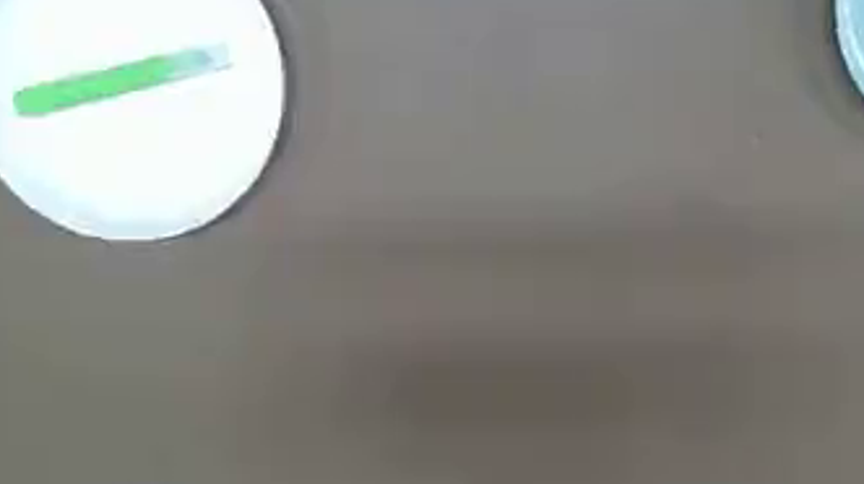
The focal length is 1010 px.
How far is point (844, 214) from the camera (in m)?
0.604
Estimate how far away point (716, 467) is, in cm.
63.1
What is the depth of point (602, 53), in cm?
58.9
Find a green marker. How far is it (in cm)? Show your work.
Position in the image: (102, 84)
Endpoints: (14, 106), (226, 52)
Apparent size = √((226 - 14)² + (106 - 52)²) = 219 px
Actual size ≈ 13.0 cm
Distance = focal length · actual size / apparent size = 1010 · 13.0 / 219 = 60.0 cm
